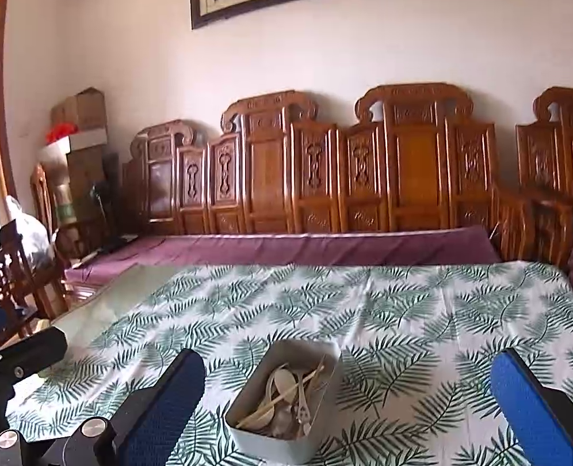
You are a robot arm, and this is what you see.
Comparing the surface at <230, 3> with the surface at <474, 413>, the object at greater depth is the surface at <230, 3>.
Comparing the surface at <542, 296> with the surface at <484, 168>, the object at greater depth is the surface at <484, 168>.
Comparing the surface at <117, 232> with the surface at <293, 409>, the object at greater depth is the surface at <117, 232>.
By my estimate, the surface at <331, 122> is 5.2 ft from the camera.
The distance of the surface at <230, 3> from the surface at <474, 413> is about 6.4 ft.
Between the surface at <293, 409> and the surface at <117, 232>, the distance is 6.4 ft.
